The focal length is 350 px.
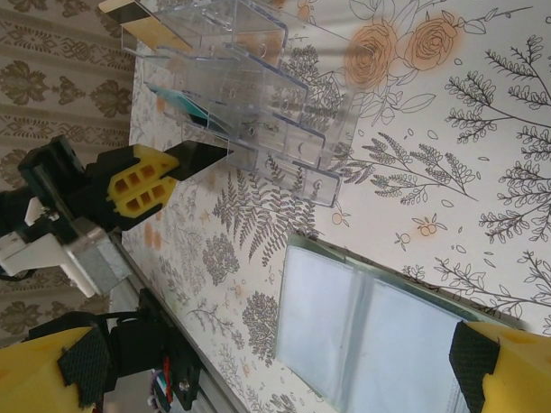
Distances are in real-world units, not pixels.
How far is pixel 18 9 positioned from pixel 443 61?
2.110 ft

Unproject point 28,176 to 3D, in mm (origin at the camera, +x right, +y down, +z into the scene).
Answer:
(-169, -21, 238)

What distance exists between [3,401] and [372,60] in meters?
0.224

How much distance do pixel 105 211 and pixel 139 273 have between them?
0.341m

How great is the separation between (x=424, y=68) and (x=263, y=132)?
0.480 feet

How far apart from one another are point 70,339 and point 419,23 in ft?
0.693

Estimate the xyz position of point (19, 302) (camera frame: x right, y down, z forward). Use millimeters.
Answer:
(-474, 178, 644)

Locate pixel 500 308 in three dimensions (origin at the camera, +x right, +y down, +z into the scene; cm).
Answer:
(10.3, 4.7, 15.9)

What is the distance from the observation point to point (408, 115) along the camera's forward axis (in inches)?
7.70

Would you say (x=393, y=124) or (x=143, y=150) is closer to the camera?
(x=393, y=124)

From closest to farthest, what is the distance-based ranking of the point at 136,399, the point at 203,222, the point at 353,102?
the point at 353,102 < the point at 203,222 < the point at 136,399

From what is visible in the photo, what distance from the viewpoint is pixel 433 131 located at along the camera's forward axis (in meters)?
0.184

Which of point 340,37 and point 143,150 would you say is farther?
point 143,150

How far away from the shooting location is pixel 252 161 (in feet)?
1.038

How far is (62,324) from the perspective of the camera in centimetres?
40.2

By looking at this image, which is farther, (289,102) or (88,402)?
(289,102)

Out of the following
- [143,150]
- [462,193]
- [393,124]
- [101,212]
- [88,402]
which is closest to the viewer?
[88,402]

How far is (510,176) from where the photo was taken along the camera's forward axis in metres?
0.156

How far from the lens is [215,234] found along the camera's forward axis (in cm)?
37.2

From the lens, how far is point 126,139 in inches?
26.79

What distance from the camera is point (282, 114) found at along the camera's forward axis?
28.2 centimetres

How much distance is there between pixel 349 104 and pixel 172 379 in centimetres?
39.6

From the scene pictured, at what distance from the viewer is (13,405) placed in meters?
0.062
